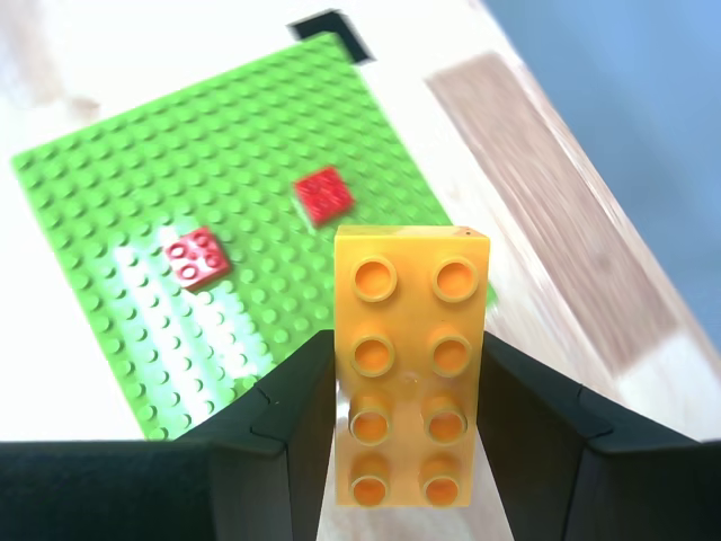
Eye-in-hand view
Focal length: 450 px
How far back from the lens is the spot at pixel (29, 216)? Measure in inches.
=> 11.9 inches
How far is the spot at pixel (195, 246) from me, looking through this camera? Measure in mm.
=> 295 millimetres
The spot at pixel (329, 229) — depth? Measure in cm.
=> 32.7 centimetres
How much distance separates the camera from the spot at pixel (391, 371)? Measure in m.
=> 0.099 metres
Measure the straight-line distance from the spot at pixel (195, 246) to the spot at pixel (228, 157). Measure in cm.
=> 7.7 centimetres
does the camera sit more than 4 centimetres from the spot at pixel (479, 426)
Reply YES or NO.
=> YES
